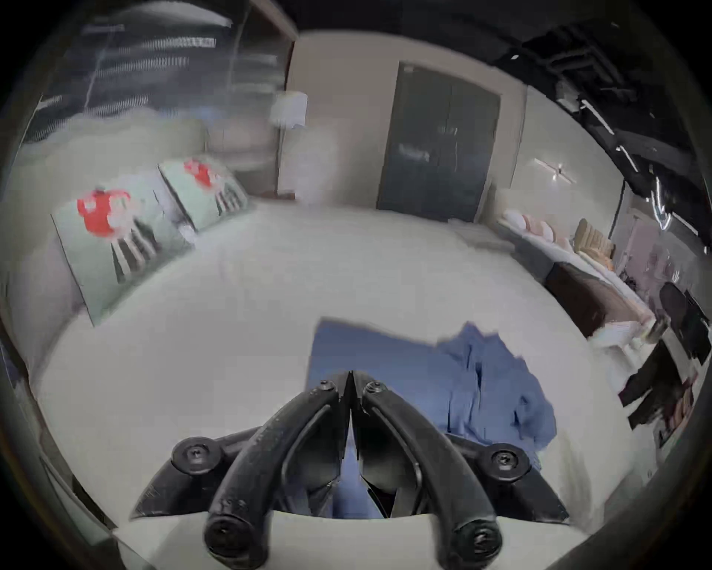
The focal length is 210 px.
Which object lies further away from the lens, the spot at pixel (409, 141) or the spot at pixel (304, 187)?
A) the spot at pixel (304, 187)
B) the spot at pixel (409, 141)
Answer: A)
Estimate depth: the spot at pixel (245, 194).
A) 0.47 meters
B) 3.57 meters
C) 1.81 meters
D) 0.92 meters
Answer: D)
Depth to the spot at pixel (438, 331), please.
A) 0.06 meters
B) 0.11 meters
C) 0.40 meters
D) 0.21 meters
Answer: C)
I wonder if the spot at pixel (353, 179) is further away from the camera than the spot at pixel (267, 249).
A) Yes
B) No
Answer: A)
Given 1 meter, is the spot at pixel (445, 178) nearer the camera than that?
A) No
B) Yes
Answer: A)
what is distance between the spot at pixel (267, 249) and the spot at pixel (438, 331)
A) 0.50 meters
B) 0.87 meters
C) 0.29 meters
Answer: A)
